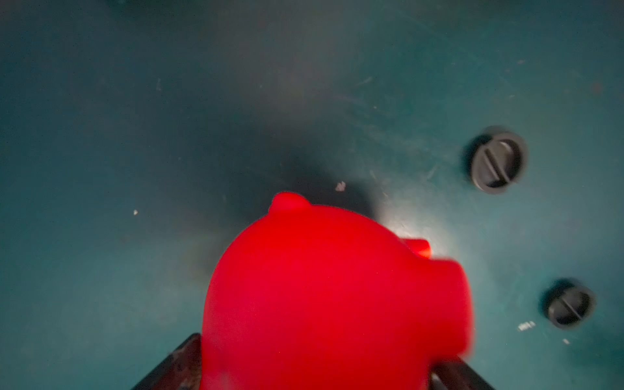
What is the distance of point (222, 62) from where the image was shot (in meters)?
0.12

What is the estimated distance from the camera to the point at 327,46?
4.82 inches

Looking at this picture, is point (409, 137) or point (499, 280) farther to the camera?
point (499, 280)

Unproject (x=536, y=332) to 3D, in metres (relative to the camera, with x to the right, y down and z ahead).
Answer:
(0.188, 0.101, 0.179)

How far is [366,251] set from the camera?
7.8 centimetres

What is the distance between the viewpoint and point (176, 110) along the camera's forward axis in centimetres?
12.7

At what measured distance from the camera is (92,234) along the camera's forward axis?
0.470 feet

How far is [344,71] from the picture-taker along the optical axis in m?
0.13

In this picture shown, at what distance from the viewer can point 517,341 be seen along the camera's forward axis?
0.18m

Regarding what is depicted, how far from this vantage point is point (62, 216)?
5.49 inches

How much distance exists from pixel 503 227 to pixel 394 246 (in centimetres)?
12.9

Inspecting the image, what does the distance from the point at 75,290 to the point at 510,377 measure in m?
0.35

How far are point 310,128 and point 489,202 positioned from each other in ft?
0.43

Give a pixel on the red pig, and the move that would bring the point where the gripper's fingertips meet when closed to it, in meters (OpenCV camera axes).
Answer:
[330,291], offset (0.007, -0.022, -0.021)

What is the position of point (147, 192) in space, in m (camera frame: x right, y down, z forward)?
(-0.102, -0.005, 0.138)

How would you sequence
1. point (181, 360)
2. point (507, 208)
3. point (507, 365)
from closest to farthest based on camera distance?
point (181, 360), point (507, 208), point (507, 365)

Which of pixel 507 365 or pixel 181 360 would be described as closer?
pixel 181 360

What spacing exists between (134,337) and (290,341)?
0.17 m
